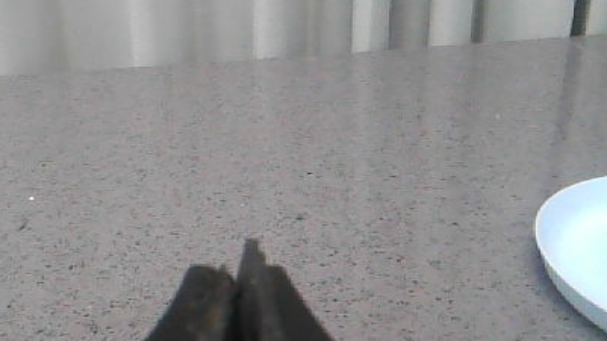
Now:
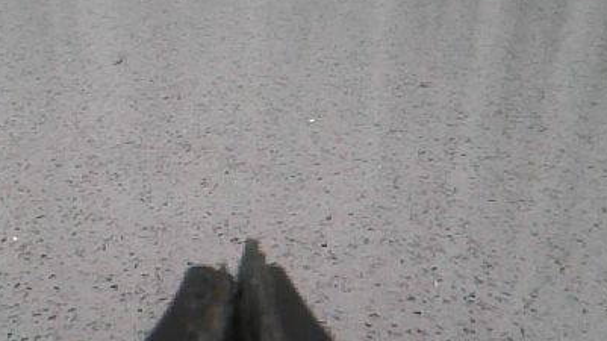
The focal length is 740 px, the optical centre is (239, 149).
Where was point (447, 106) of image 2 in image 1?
[317, 243]
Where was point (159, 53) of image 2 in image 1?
[58, 209]
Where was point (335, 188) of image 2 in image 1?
out of view
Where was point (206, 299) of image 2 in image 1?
on the gripper
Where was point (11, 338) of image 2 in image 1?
out of view
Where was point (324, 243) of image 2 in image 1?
out of view
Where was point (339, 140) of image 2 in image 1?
hidden
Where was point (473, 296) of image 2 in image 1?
out of view
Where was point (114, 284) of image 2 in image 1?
out of view
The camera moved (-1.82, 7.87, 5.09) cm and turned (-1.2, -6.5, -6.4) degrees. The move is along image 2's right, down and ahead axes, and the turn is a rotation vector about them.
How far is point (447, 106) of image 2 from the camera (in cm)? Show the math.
In image 1: (317, 243)
Lens distortion: small
With the camera's turn undone = (317, 243) rotated by (1.2, 6.5, 6.4) degrees = (392, 242)
Parallax in y = 242 - 106 = 136 px
Pixels from centre = 242 - 149 = 93 px
Depth = (focal length * move down - pixels from centre * move ahead) / parallax = (740 * 7.87 - 93 * 5.09) / 136 = (5823.8 - 473.37) / 136 = 5350.43 / 136 = 39.3 cm
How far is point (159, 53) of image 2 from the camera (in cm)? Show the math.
In image 1: (58, 209)
Lens distortion: small
With the camera's turn undone = (58, 209) rotated by (1.2, 6.5, 6.4) degrees = (140, 177)
Parallax in y = 177 - 53 = 124 px
Pixels from centre = 177 - 149 = 28 px
Depth = (focal length * move down - pixels from centre * move ahead) / parallax = (740 * 7.87 - 28 * 5.09) / 124 = (5823.8 - 142.52) / 124 = 5681.28 / 124 = 45.8 cm
